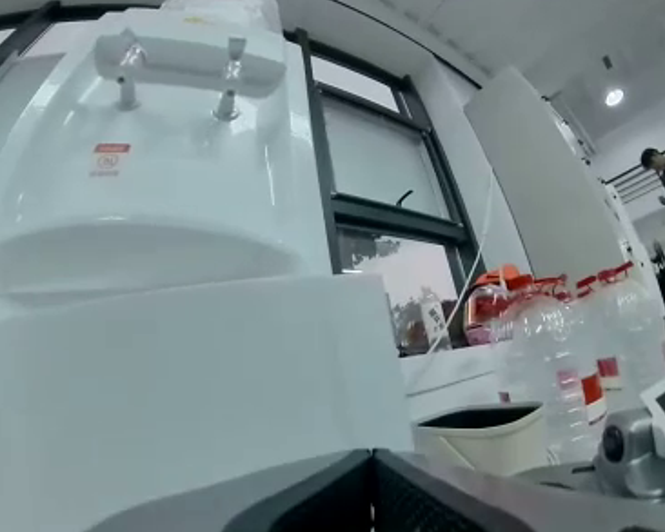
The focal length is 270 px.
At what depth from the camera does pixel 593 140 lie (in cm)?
475.4

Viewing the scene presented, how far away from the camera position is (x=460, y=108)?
1581 mm

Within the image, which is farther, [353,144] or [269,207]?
[353,144]

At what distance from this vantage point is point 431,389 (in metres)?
0.605

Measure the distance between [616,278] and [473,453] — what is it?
2.389 feet

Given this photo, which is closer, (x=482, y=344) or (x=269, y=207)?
(x=269, y=207)

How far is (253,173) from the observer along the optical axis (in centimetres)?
27.7

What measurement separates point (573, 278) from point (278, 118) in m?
1.257

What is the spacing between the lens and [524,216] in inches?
45.88

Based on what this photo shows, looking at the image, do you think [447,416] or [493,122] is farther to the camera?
[493,122]

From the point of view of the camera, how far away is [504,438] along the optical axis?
12.96 inches

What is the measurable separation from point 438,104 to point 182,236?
83.36 inches

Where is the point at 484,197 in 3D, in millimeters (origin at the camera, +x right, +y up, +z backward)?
(827, 411, -1395)

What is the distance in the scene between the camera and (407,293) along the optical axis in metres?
1.255

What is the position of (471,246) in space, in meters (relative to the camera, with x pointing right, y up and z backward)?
(0.769, 0.132, -1.423)

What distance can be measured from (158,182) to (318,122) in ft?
4.017

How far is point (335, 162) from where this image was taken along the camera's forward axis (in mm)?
1289
